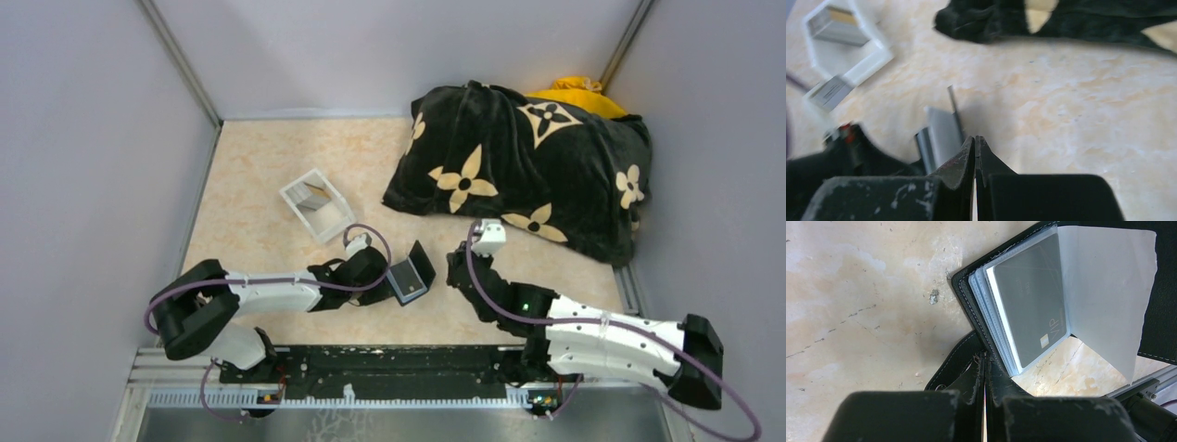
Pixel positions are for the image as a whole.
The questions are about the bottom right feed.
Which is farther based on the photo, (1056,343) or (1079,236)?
(1056,343)

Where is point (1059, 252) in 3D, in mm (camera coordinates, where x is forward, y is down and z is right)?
(135, -54, 51)

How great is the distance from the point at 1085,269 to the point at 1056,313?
0.038 m

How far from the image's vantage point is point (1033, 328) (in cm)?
14.7

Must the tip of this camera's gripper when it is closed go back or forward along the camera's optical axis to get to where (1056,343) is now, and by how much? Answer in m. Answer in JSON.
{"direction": "forward", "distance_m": 0.020}

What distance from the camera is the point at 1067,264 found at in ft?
0.446

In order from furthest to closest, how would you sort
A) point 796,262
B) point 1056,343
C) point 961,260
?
1. point 1056,343
2. point 961,260
3. point 796,262

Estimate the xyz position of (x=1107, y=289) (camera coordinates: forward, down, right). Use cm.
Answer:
(11.9, -2.5, 7.4)

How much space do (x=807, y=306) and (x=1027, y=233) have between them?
12.6 centimetres

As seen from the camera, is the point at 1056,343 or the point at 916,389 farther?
the point at 1056,343

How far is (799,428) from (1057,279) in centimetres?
18.1

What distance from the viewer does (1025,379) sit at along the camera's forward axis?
19.2cm

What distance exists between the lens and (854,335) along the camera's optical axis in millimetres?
104

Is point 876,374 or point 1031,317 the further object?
point 1031,317

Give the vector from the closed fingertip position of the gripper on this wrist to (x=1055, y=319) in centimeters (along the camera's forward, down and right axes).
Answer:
(0.5, -2.9, 5.5)

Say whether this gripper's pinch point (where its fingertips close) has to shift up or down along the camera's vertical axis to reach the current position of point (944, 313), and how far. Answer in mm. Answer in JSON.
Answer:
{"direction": "up", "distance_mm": 30}

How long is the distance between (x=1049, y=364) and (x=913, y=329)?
14.2cm

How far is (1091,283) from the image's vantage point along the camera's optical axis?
0.418 feet

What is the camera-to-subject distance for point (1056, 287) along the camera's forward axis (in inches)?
5.65

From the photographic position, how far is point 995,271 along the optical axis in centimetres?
11.6

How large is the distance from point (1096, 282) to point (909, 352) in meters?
0.125

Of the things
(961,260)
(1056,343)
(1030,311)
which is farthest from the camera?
(1056,343)

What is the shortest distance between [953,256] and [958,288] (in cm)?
1.8

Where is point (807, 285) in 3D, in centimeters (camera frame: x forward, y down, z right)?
(8.7, -2.0, -7.8)

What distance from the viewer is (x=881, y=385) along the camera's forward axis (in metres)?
0.122

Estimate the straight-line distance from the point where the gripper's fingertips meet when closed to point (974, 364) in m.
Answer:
0.030

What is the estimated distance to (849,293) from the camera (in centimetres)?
9.5
